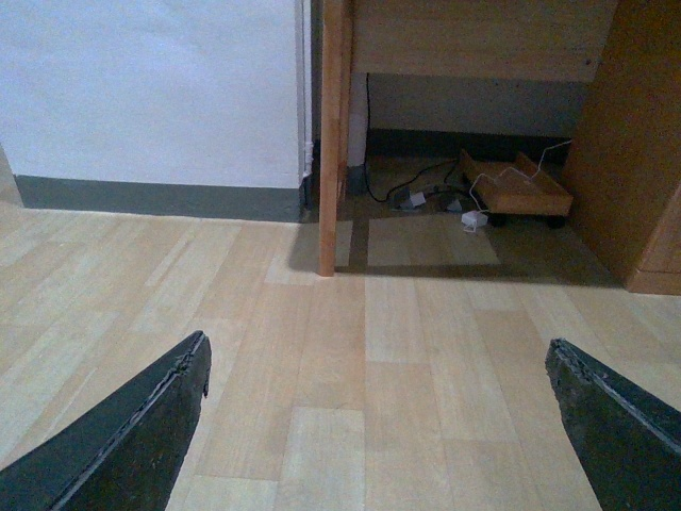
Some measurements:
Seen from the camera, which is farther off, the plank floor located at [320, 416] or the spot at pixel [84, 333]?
I think the spot at pixel [84, 333].

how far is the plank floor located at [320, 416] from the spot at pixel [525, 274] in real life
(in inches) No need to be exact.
I'd say 27 in.

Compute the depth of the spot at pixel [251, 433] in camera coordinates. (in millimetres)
Looks like 664 mm.

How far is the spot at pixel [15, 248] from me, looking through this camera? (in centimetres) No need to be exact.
Somewhere near 115 cm.

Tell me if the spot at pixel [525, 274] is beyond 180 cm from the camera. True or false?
False

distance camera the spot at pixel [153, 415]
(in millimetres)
It's about 75 mm away.

